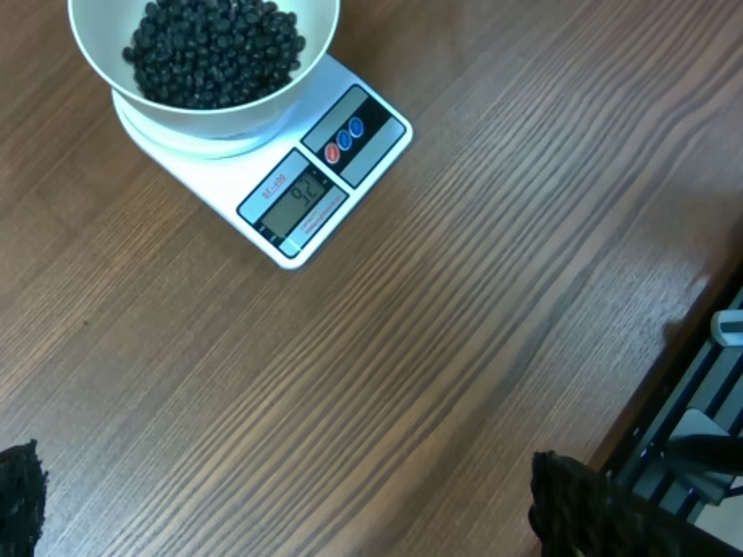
Question: Is the pointing axis of your fingers within 4 cm of the white scale seen at x=285, y=178? Return a boolean.
Answer: true

Question: What's the approach-axis offset to the white scale seen at x=285, y=178 from the fingertips? Answer in a sentence.
Answer: To be level with the white scale seen at x=285, y=178, the gripper must still advance 31.1 cm.

